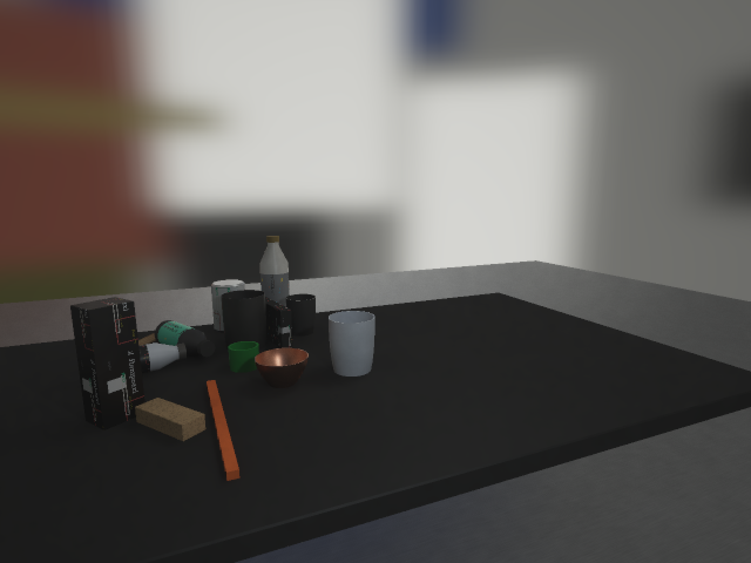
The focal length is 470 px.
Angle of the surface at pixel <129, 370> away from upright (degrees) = 0
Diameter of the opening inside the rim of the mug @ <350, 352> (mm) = 79
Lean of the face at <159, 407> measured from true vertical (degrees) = 89
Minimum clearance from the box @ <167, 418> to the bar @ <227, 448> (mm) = 13
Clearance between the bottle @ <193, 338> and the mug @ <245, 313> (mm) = 36
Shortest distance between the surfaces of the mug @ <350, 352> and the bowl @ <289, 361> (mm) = 45
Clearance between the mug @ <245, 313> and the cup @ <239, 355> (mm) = 53
